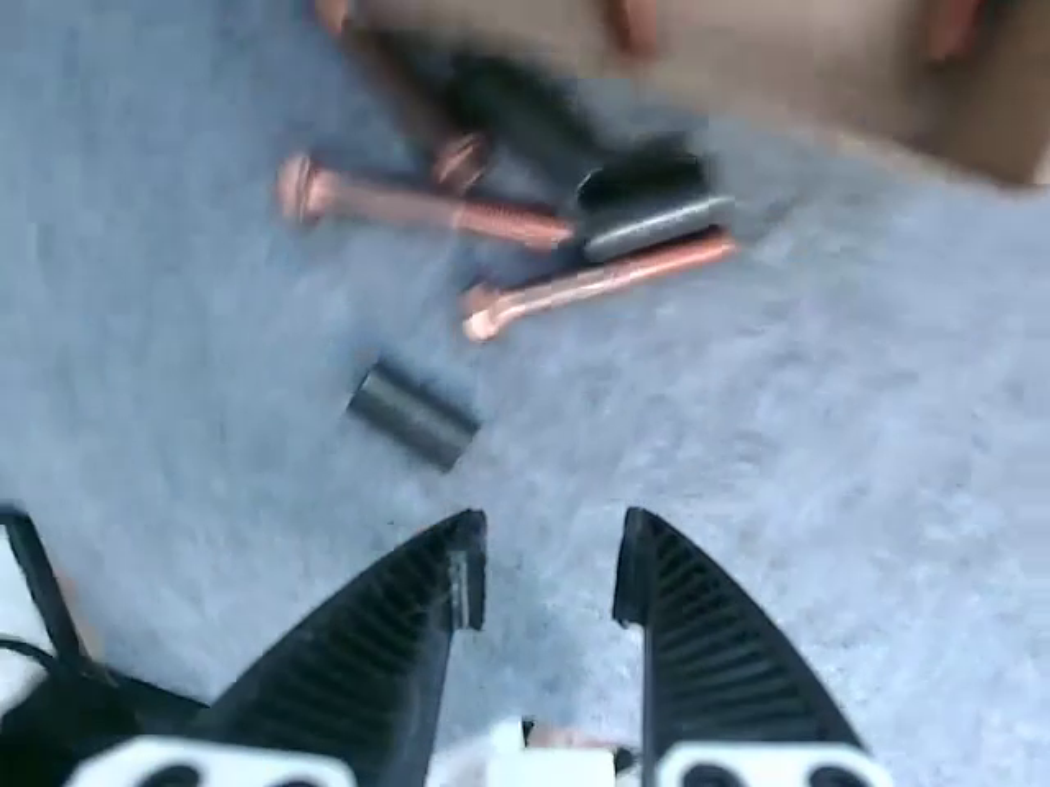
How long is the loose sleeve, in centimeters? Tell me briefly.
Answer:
Probably 3.4 cm.
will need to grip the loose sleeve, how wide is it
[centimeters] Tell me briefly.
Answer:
2.1 cm or so.
